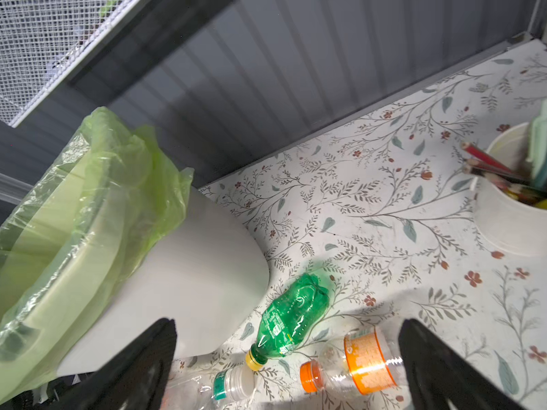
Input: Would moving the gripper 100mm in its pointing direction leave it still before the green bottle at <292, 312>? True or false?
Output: True.
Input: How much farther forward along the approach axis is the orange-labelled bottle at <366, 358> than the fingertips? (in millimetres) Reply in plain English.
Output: Around 90mm forward.
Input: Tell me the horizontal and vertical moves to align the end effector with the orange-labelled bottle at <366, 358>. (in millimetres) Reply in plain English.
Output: Move 88mm right and 173mm down to align with the orange-labelled bottle at <366, 358>.
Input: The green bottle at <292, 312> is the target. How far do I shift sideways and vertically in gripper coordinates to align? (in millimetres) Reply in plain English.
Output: The sideways and vertical offset from the gripper's axis to the green bottle at <292, 312> is 8mm right and 200mm down.
